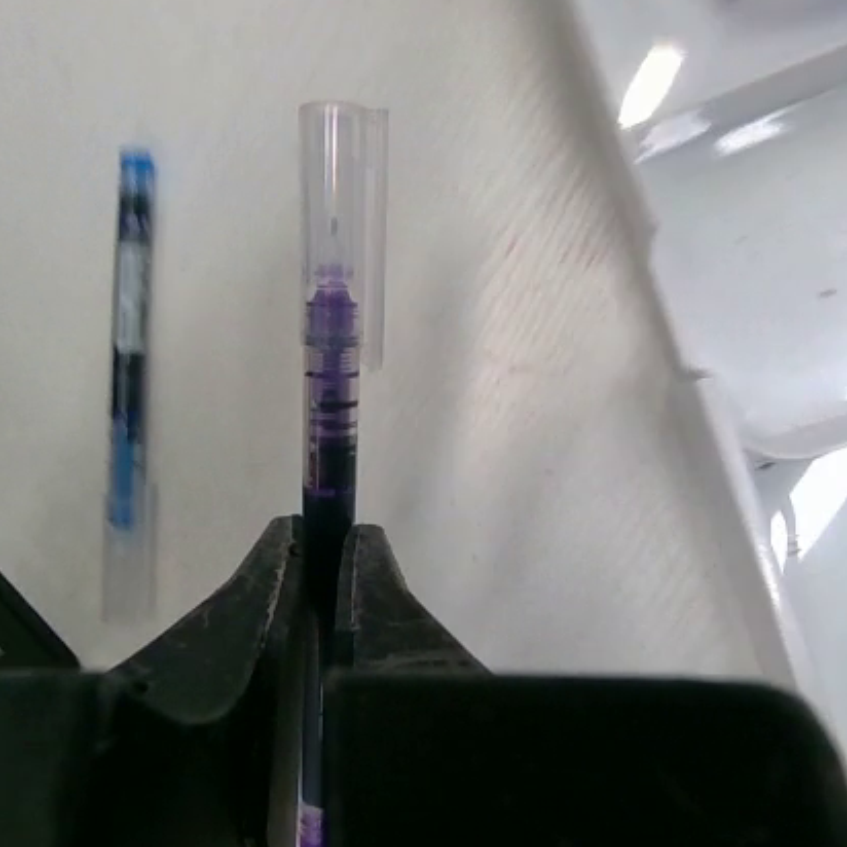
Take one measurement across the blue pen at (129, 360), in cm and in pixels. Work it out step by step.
Physical span ≈ 14.2 cm
Edge pixels: (126, 618), (133, 149)
Span in the image = √((133 - 126)² + (618 - 149)²) = 469 px
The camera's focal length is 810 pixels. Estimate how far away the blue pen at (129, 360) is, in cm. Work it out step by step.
Depth = focal length × physical span / span in the image = 810 × 14.2 / 469 = 24.5 cm
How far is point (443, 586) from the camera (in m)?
0.229
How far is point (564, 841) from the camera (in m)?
0.030
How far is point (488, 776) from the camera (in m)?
0.032
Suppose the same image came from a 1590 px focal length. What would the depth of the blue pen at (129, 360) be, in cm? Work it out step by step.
Depth = focal length × physical span / span in the image = 1590 × 14.2 / 469 = 48.1 cm
